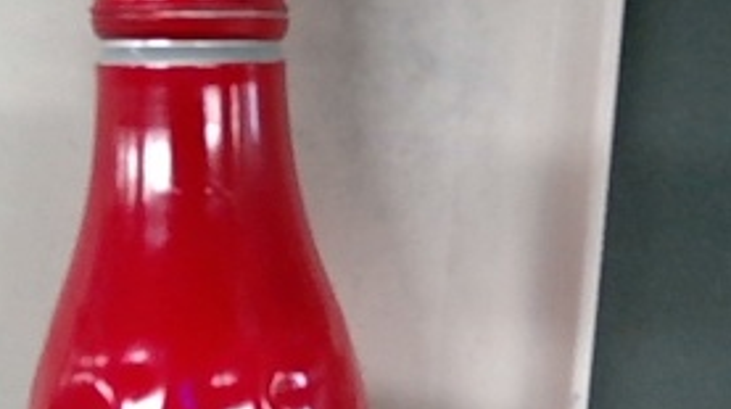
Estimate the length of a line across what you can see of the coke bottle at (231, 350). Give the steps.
Actual span ~ 4.2 cm
Endpoints: (43, 350), (352, 350)
Span in pixels = 352 - 43 = 309 px
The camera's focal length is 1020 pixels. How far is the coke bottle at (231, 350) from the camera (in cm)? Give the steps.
Distance = focal length * actual span / span in pixels = 1020 * 4.2 / 309 = 13.9 cm
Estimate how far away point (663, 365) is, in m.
0.187
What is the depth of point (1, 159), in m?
0.180
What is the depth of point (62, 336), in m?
0.138
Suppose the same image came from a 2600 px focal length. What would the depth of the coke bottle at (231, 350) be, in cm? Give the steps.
Distance = focal length * actual span / span in pixels = 2600 * 4.2 / 309 = 35.3 cm
